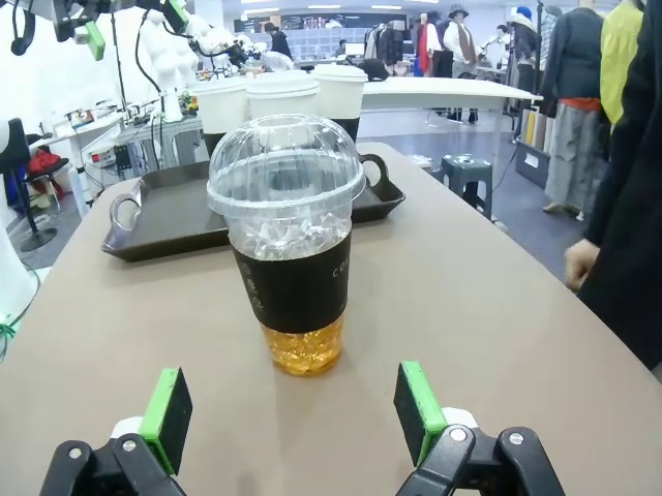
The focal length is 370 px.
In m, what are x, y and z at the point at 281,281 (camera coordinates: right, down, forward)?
(-0.028, 0.014, 0.209)

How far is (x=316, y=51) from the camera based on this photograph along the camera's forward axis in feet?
17.349

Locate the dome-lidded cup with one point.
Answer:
(291, 243)

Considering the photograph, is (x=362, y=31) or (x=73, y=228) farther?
(x=362, y=31)

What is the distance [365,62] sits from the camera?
5.949 feet

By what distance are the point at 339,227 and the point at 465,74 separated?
5191mm

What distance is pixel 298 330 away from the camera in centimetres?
23.3

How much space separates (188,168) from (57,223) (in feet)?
9.898

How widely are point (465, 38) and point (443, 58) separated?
442 millimetres

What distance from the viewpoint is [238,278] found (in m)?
0.380

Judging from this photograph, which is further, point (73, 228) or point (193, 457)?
point (73, 228)

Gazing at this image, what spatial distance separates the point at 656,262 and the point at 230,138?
1.171 feet

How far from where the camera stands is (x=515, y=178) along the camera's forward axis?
115.50 inches

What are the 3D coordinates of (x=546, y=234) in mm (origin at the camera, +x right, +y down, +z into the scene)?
(1377, -149, 2128)

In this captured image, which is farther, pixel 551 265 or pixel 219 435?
pixel 551 265

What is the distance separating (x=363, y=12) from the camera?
5.056 metres

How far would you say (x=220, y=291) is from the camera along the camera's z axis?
361 mm

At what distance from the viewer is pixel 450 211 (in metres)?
0.483
